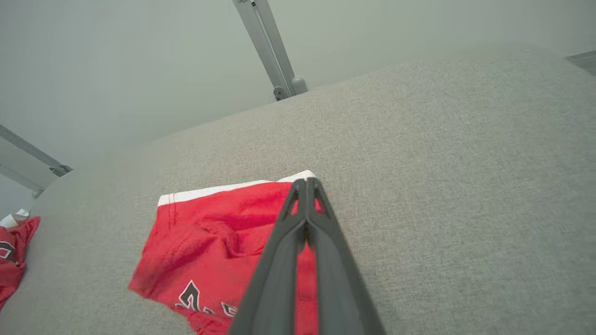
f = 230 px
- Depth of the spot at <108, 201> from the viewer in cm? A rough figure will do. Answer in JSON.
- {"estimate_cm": 37}
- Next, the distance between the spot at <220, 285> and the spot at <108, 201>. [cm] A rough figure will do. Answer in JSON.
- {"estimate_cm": 34}
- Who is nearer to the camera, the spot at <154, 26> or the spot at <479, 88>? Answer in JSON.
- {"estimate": "spot at <479, 88>"}
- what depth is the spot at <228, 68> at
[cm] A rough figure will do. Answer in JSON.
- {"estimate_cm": 66}
